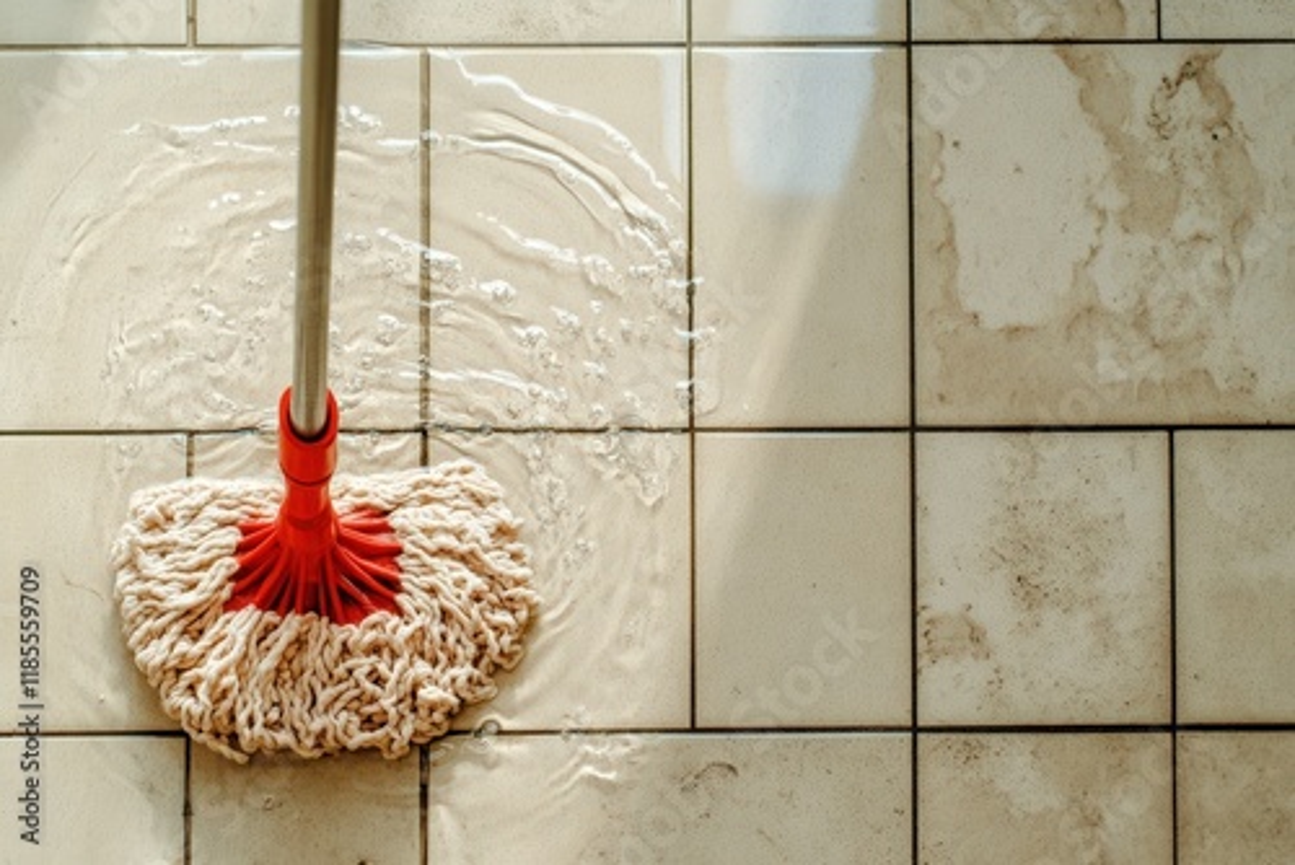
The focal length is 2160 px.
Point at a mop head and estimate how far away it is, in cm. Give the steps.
Position in the image: (319, 653)
Opposite edges: (123, 628), (537, 602)
Apparent span = sqrt((537 - 123)^2 + (628 - 602)^2) = 415 px
Physical span: about 28.0 cm
Distance = focal length * physical span / apparent span = 2160 * 28.0 / 415 = 145.7 cm
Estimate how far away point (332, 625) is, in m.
1.456
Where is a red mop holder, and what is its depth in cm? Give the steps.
Position in the image: (317, 542)
Opposite edges: (288, 389), (332, 620)
Apparent span = sqrt((332 - 288)^2 + (620 - 389)^2) = 235 px
Physical span: about 15.8 cm
Distance = focal length * physical span / apparent span = 2160 * 15.8 / 235 = 145.2 cm
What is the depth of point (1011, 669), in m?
1.499
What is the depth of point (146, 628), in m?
1.449
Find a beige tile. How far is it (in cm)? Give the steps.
Position in the image: (801, 236)
Opposite edges: (799, 50), (806, 423)
Apparent span = sqrt((806 - 799)^2 + (423 - 50)^2) = 373 px
Physical span: about 26.1 cm
Distance = focal length * physical span / apparent span = 2160 * 26.1 / 373 = 151.1 cm
